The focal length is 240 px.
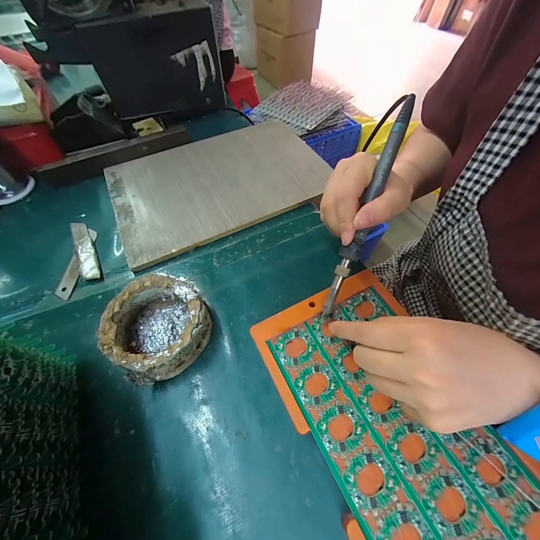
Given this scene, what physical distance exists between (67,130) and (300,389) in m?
0.434

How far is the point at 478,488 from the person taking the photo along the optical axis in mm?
164

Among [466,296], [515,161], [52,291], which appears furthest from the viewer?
[52,291]

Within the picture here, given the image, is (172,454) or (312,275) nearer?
(172,454)

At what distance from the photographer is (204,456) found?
0.612 feet

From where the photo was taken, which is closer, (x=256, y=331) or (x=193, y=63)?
(x=256, y=331)

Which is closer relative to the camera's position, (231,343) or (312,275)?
(231,343)

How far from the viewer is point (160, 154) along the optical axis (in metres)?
0.370

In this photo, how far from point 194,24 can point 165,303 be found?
0.432 m

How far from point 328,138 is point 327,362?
103.7cm

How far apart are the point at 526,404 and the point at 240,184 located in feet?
1.139

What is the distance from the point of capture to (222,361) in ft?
0.732

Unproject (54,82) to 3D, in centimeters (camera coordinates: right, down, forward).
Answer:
(-48.2, -42.1, 53.7)

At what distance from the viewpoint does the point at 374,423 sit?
0.186m

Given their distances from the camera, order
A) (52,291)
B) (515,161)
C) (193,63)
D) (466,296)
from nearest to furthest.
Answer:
1. (515,161)
2. (466,296)
3. (52,291)
4. (193,63)

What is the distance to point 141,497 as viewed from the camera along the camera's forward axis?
17.3 centimetres

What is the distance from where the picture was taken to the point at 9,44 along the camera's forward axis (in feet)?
2.157

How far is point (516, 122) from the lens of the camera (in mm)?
167

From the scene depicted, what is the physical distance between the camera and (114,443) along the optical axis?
191 mm

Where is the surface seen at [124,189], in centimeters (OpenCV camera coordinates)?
(-20.1, -11.1, 33.1)

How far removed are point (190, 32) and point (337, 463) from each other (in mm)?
589

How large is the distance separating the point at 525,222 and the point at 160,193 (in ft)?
1.229

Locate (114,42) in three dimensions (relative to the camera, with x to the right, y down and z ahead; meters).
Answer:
(-0.213, -0.312, 0.329)
